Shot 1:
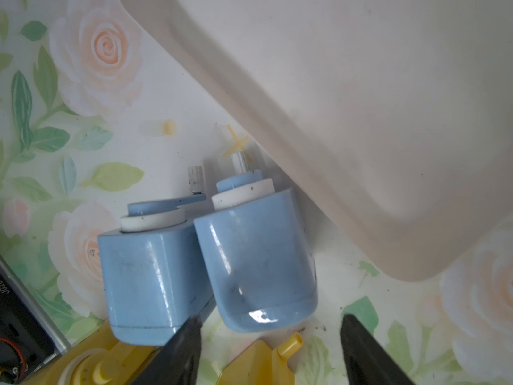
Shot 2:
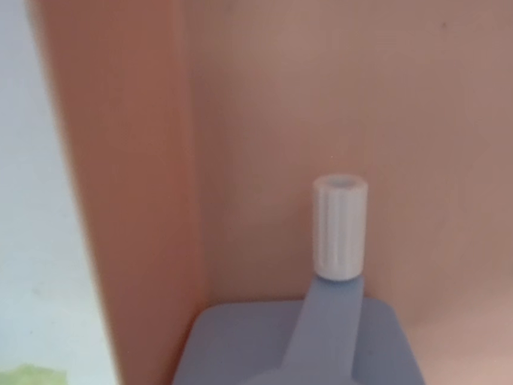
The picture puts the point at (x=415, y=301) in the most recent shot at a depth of 4.2 inches.
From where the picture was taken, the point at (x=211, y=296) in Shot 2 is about 4.3 inches away.
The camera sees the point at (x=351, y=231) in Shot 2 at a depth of 3.2 inches.
